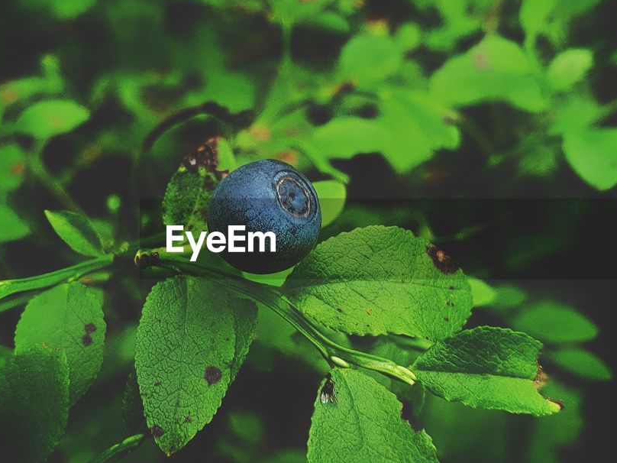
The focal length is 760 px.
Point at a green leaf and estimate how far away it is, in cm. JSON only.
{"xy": [381, 284], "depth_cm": 5.3}
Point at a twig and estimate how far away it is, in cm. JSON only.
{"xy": [289, 315], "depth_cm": 5.5}
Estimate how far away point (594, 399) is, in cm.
7.5
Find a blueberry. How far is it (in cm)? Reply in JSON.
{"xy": [267, 213], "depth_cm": 5.2}
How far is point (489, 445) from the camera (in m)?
0.07
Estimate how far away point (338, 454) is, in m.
0.05
